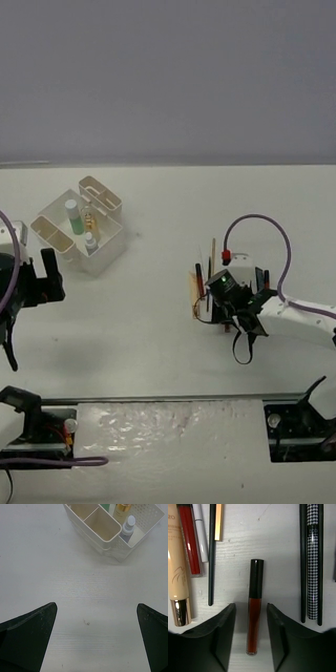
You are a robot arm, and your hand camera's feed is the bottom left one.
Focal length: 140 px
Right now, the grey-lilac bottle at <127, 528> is 22cm from the gripper tips.
